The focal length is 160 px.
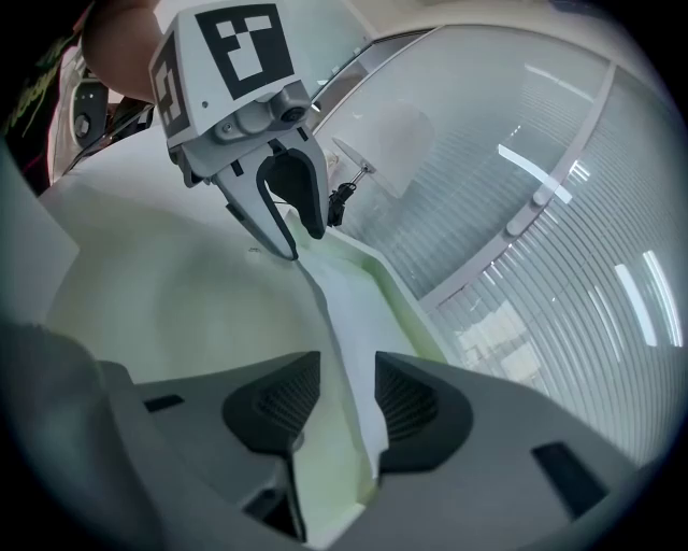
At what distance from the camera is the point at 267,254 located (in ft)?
0.65

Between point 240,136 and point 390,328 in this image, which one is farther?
point 390,328

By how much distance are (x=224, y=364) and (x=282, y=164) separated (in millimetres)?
172

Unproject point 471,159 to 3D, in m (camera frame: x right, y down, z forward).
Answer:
(0.311, -0.278, 0.288)

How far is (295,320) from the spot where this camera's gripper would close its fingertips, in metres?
0.07

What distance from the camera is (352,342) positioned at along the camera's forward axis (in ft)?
0.59

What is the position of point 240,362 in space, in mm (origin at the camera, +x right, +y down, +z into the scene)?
(-80, 68, 103)

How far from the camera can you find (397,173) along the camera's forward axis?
10.71 inches

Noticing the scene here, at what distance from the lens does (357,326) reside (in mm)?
203

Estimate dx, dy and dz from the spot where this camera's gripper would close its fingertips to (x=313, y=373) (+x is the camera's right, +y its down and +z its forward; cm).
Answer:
(-1.1, 0.6, -2.1)

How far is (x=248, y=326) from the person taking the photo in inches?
5.02

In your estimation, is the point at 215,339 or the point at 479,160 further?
the point at 479,160

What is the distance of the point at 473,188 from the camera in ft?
0.94

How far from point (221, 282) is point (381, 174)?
283 millimetres

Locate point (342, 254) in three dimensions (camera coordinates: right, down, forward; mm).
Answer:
(-3, -32, 272)

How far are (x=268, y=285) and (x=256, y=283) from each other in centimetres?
1.3

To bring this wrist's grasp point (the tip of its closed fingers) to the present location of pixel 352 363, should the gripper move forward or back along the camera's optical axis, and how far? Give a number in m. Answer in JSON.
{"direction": "forward", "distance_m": 0.054}

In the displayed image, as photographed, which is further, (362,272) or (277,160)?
(362,272)

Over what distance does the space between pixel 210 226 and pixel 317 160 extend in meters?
0.15

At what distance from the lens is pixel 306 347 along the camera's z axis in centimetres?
14.9

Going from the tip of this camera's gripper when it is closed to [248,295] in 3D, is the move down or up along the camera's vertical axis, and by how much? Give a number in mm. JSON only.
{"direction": "up", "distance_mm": 31}

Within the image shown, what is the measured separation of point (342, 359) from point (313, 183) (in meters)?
0.18

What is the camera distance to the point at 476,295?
26.8cm

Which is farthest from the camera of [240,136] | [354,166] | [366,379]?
[354,166]

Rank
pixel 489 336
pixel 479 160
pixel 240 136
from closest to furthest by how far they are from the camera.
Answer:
pixel 240 136 → pixel 489 336 → pixel 479 160

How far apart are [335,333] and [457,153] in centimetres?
49.9

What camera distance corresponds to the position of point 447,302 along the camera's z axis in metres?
0.30
